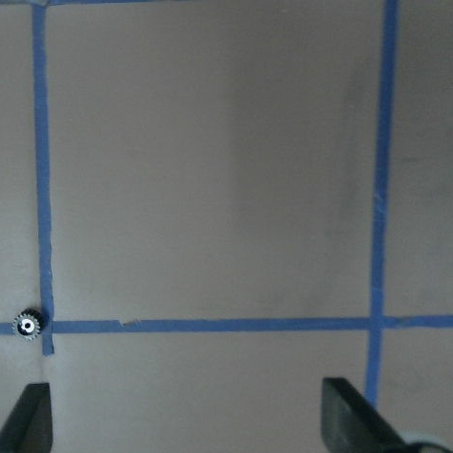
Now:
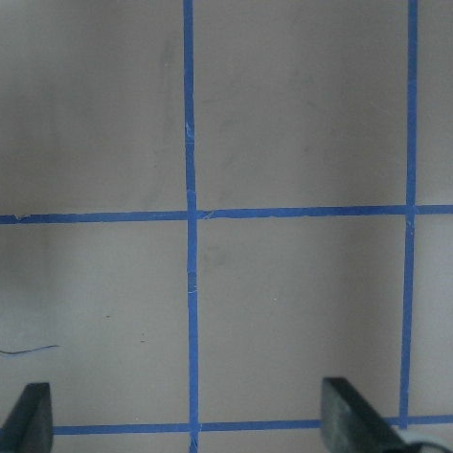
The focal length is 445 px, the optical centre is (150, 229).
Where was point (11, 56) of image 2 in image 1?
[118, 91]
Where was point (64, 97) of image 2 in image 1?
[195, 152]
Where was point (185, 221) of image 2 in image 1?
[365, 331]
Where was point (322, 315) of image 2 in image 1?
out of view
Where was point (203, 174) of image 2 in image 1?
[396, 265]
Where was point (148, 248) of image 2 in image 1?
[309, 368]
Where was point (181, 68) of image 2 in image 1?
[372, 109]
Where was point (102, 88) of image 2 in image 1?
[252, 139]
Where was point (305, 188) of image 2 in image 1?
out of view
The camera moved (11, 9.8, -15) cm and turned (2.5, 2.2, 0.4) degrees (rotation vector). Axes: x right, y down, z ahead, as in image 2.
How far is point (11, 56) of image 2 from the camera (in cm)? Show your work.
Same point in image 1: (118, 91)
Lens distortion: small
Without the rotation = (118, 91) rotated by (-2.5, -2.2, -0.4) degrees = (100, 112)
Shift in x = 100 - 11 = 89 px
Pixels from centre = 100 - 150 = -50 px
Depth = (focal length × move right - pixels from centre × move ahead) / shift = (445 × 11 - (-50) × (-15)) / 89 = (4895 - 750) / 89 = 4145 / 89 = 46.6 cm
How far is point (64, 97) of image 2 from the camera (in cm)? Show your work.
Same point in image 1: (195, 152)
Lens distortion: small
Without the rotation = (195, 152) rotated by (-2.5, -2.2, -0.4) degrees = (177, 172)
Shift in x = 177 - 64 = 113 px
Pixels from centre = 177 - 150 = 27 px
Depth = (focal length × move right - pixels from centre × move ahead) / shift = (445 × 11 - 27 × (-15)) / 113 = (4895 - (-405)) / 113 = 5300 / 113 = 46.9 cm
